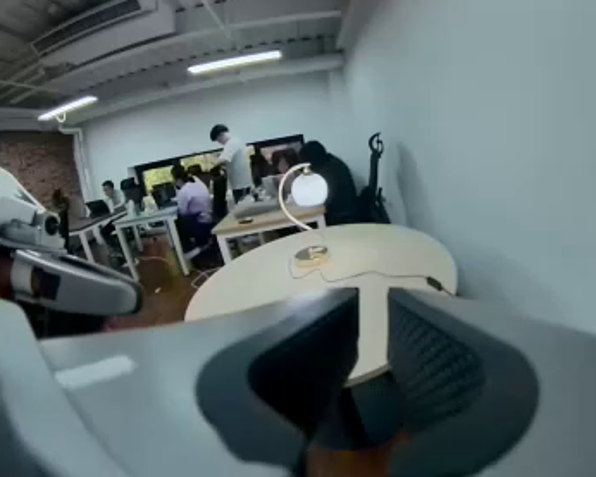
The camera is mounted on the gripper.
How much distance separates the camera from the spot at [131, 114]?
That's 4.045 m.
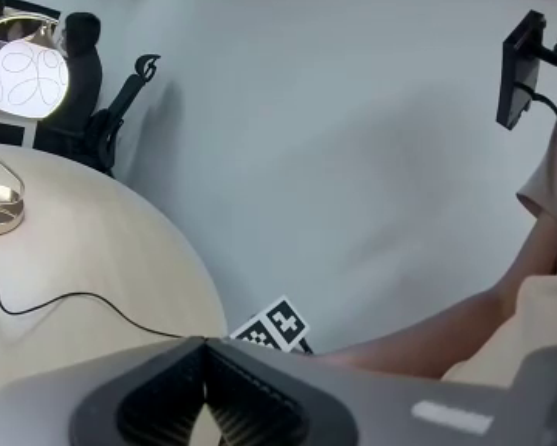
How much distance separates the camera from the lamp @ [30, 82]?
That's 0.170 m.
